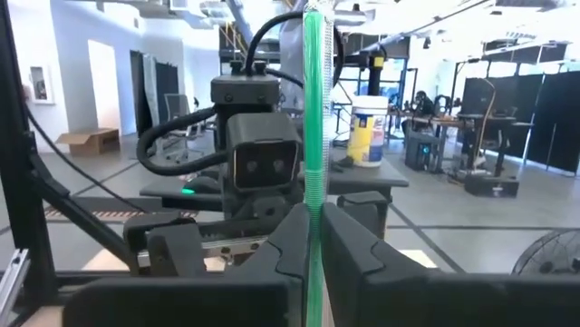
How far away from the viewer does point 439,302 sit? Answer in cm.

3.8 centimeters

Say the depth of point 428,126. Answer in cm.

496.3 centimeters

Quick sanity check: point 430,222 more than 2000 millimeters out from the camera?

yes

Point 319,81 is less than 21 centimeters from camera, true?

yes

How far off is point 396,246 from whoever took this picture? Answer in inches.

96.7 inches

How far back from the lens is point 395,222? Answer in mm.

2933 millimeters

